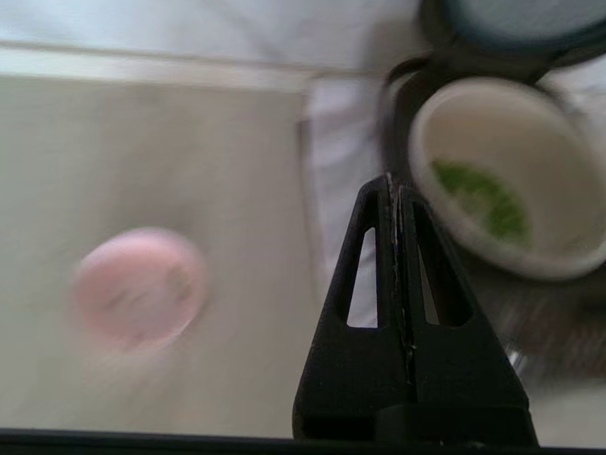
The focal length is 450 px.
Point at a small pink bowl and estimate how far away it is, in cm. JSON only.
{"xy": [139, 283], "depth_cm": 47.7}
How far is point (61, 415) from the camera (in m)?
0.404
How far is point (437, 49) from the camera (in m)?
0.514
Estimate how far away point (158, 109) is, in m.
0.624
